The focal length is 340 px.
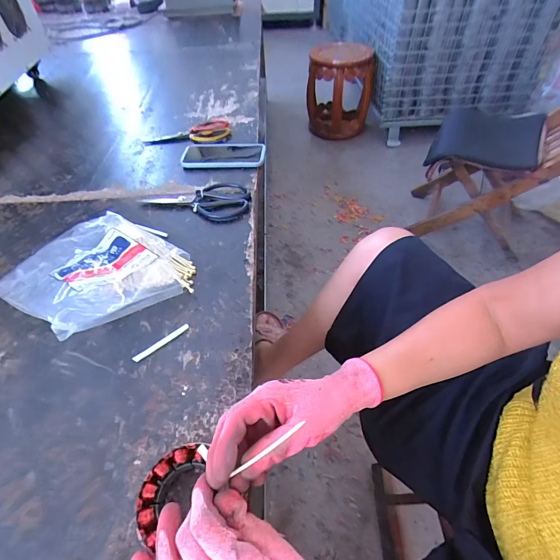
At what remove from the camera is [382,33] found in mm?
1430

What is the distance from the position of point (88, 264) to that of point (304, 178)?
3.995 ft

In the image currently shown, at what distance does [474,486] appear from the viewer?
359mm

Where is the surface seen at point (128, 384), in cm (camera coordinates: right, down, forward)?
(-17.4, 12.0, 38.9)

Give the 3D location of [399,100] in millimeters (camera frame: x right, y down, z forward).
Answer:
(557, -833, 1575)

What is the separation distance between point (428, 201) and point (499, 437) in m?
1.209

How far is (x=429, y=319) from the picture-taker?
38.0cm

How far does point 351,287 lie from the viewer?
0.581 metres

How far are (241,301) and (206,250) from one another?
4.77 inches

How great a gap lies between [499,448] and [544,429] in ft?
0.209

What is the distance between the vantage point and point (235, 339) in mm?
422

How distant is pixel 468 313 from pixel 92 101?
1.163 metres

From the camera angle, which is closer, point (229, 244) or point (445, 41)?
point (229, 244)

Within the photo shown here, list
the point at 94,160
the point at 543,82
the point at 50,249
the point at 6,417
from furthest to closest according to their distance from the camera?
the point at 543,82 > the point at 94,160 > the point at 50,249 > the point at 6,417

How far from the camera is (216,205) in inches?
23.49

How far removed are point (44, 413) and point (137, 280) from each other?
187mm

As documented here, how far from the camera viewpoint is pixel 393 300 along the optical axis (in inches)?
19.76

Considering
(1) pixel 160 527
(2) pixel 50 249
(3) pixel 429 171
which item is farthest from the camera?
(3) pixel 429 171

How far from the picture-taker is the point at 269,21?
2256mm

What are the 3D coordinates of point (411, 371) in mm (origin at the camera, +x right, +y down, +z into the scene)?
(135, 94, 349)

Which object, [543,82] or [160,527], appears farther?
[543,82]

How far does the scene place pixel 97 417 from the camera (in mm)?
367

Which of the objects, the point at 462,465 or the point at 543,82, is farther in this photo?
the point at 543,82
